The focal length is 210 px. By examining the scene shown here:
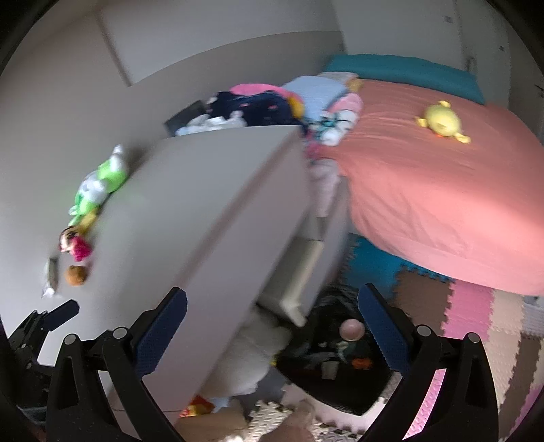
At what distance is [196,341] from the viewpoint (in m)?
0.225

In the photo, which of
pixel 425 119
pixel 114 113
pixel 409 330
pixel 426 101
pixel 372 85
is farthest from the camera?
pixel 372 85

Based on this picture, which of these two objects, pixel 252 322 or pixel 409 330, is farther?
pixel 252 322

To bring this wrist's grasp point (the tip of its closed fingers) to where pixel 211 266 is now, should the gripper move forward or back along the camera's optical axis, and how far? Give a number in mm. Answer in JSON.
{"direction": "forward", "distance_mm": 93}

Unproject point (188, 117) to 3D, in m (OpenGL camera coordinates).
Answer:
(-0.284, 0.380, -0.593)

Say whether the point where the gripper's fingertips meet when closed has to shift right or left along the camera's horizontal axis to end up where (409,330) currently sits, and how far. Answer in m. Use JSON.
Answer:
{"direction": "right", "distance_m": 0.055}

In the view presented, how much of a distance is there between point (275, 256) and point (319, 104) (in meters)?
0.650

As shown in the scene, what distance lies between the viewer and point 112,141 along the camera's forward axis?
1.369ft

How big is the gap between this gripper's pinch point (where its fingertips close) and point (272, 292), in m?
0.373

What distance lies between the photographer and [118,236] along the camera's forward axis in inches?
10.51

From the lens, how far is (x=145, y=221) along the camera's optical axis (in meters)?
0.263

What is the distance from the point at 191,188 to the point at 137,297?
163mm

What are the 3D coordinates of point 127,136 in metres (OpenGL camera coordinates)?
(-0.417, 0.271, -0.452)

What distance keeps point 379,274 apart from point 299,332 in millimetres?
464

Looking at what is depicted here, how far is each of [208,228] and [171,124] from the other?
547 millimetres

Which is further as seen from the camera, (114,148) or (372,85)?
(372,85)

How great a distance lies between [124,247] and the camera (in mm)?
241

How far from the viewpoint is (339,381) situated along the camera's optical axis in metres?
0.567

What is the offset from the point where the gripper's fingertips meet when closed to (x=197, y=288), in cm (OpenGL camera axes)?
(-8.2, -2.7, -8.2)

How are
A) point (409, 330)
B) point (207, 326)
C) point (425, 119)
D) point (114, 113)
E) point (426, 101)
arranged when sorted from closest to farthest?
point (409, 330) < point (207, 326) < point (114, 113) < point (425, 119) < point (426, 101)

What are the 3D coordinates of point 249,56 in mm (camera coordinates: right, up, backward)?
(-104, 784, -700)

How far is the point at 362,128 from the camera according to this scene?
723mm

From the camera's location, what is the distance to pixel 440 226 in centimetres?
53.3

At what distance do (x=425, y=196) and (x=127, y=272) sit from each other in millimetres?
745

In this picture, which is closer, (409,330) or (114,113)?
(409,330)

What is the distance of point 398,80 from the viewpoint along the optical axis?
103.4cm

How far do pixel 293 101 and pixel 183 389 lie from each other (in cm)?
75.1
